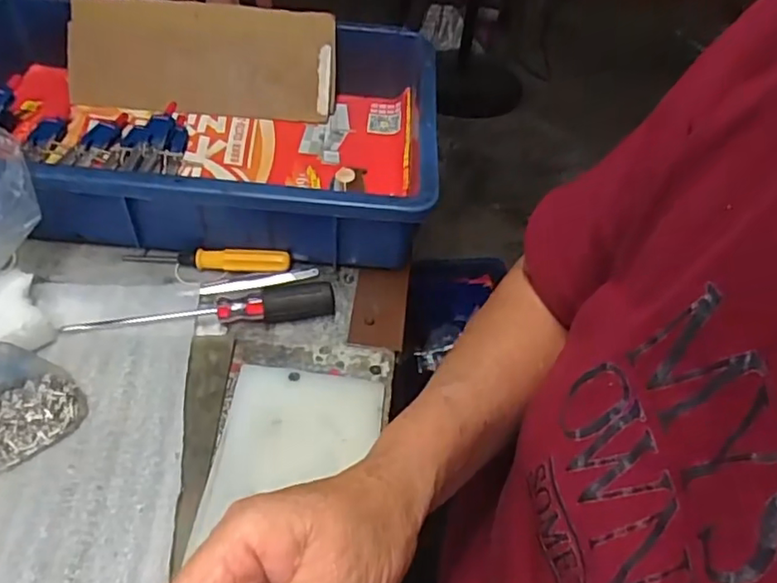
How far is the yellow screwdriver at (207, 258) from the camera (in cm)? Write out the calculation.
Opposite edges: (122, 258), (292, 261)
Real span across the line of sight ≈ 12.5 cm
Span in the image = √((292 − 122)² + (261 − 258)²) = 170 px
Focal length ≈ 600 px
Distance from the camera = focal length × real span ÷ span in the image = 600 × 12.5 ÷ 170 = 44.1 cm
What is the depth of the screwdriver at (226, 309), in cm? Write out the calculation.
Opposite edges: (60, 331), (333, 293)
Real span across the line of sight ≈ 18.9 cm
Span in the image = √((333 − 60)² + (331 − 293)²) = 276 px
Distance from the camera = focal length × real span ÷ span in the image = 600 × 18.9 ÷ 276 = 41.1 cm
